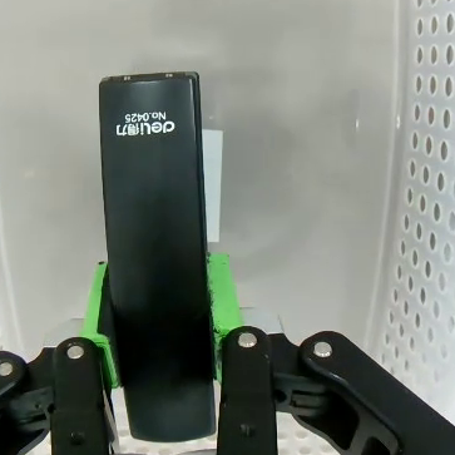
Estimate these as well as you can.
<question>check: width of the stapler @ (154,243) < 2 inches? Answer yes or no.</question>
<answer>Yes</answer>
